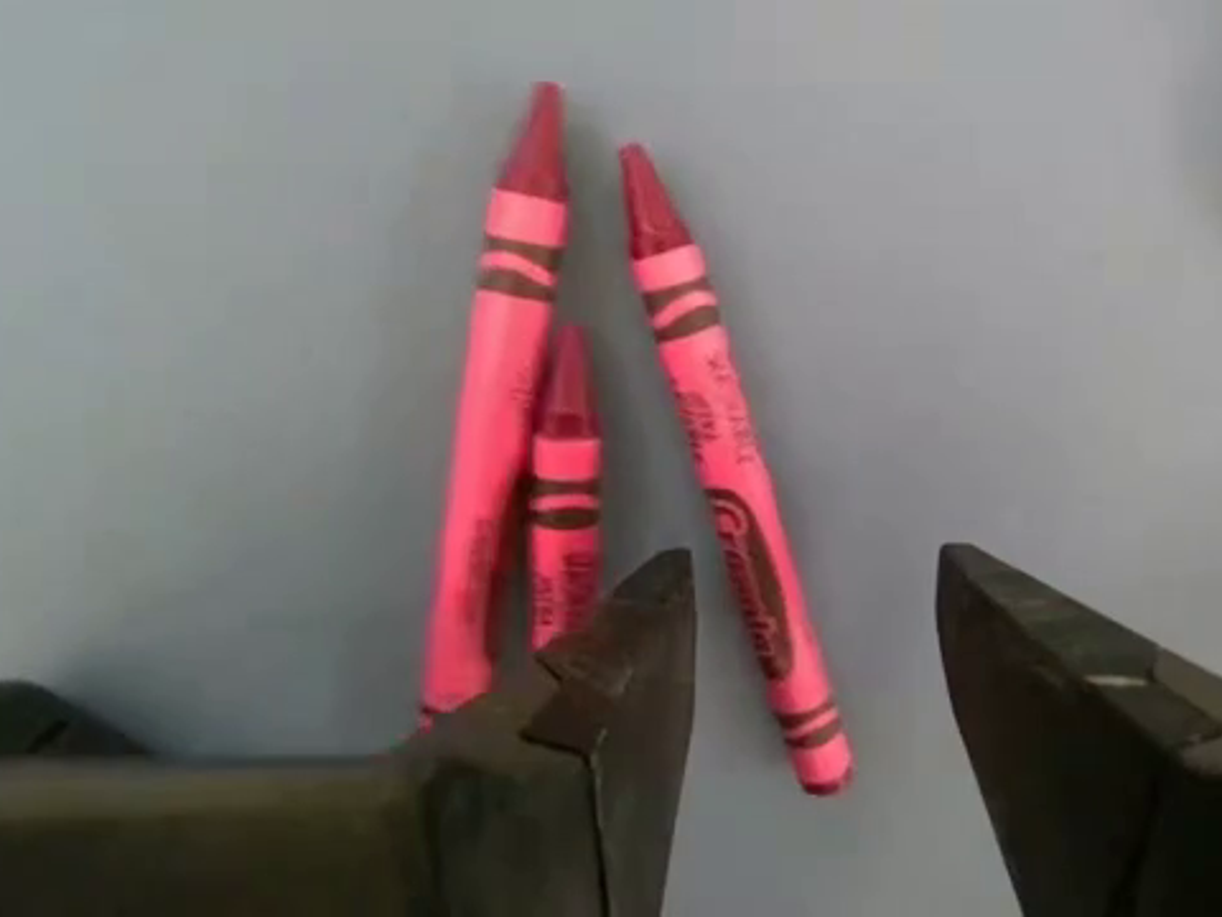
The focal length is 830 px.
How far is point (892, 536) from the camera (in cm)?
11.7
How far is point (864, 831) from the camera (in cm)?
13.0
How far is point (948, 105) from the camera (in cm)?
10.3
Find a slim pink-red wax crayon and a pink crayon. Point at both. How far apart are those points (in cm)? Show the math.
Slim pink-red wax crayon: at (670, 268), depth: about 9.7 cm
Pink crayon: at (563, 500), depth: about 10.2 cm
Gap in the image plane: about 3.0 cm
Depth gap = 10.2 - 9.7 = 0.5 cm
Total distance = sqrt(gap in the image plane^2 + depth gap^2) = sqrt(3.0^2 + 0.5^2) = 3.0 cm
